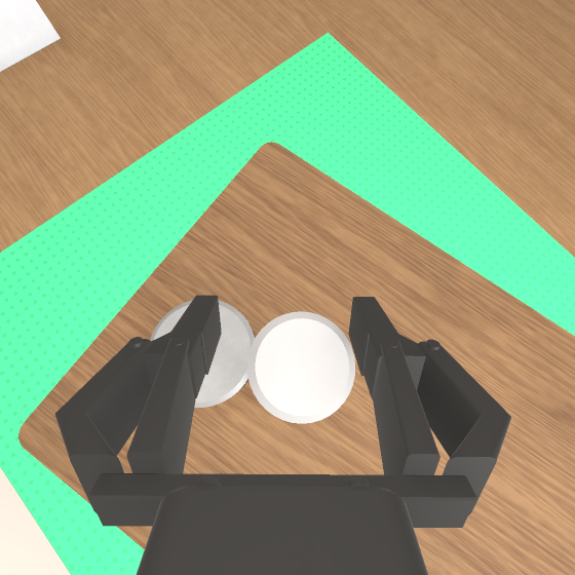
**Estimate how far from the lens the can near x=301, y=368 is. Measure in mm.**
~147 mm

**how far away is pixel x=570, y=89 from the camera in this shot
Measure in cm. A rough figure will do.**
~139 cm

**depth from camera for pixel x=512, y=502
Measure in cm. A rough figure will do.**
~26 cm

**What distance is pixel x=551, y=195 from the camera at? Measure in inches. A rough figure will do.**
~50 in

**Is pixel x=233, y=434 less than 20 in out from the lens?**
yes

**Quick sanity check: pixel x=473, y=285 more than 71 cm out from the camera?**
no

